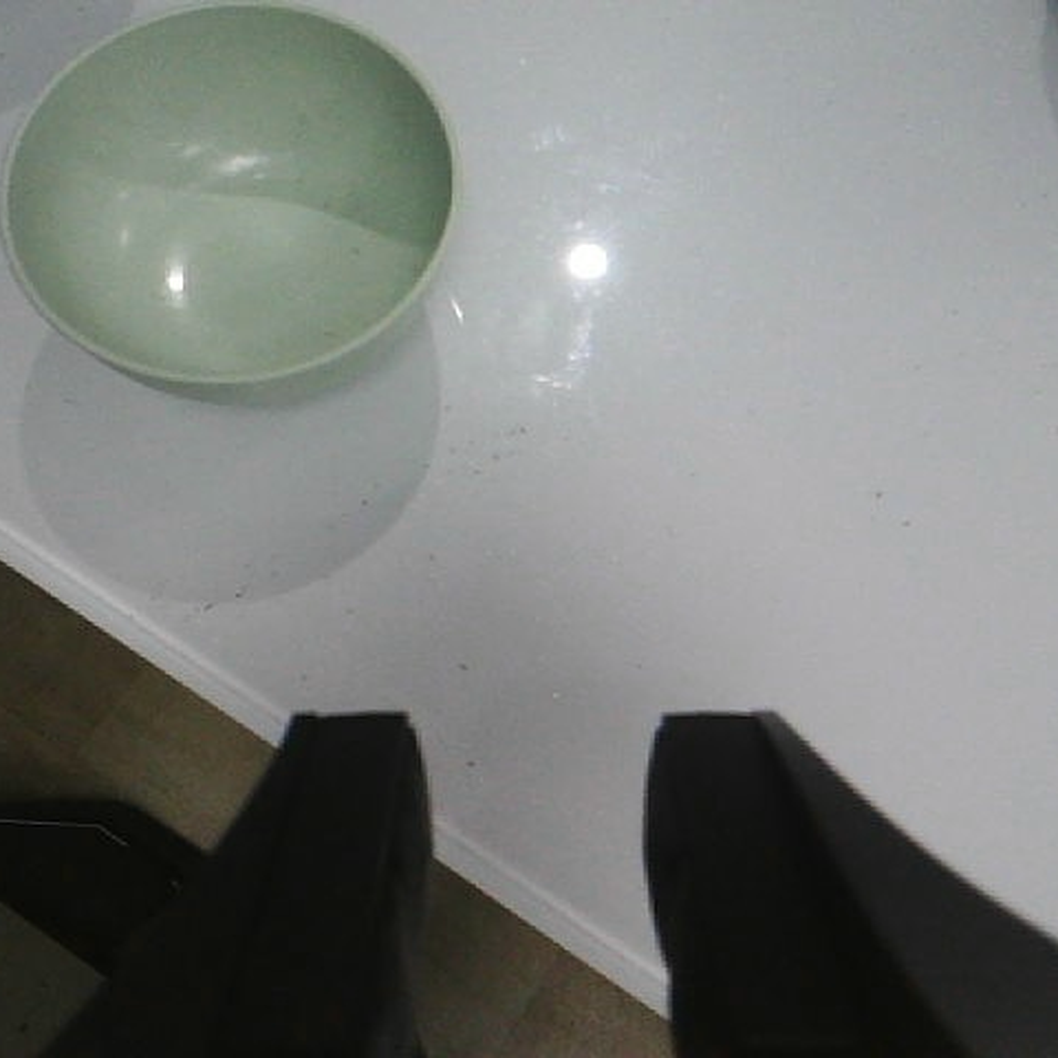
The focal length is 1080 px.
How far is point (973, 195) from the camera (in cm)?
39.9
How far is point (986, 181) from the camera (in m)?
0.401
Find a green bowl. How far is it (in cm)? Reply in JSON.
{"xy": [225, 208], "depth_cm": 37.1}
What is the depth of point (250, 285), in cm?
36.6
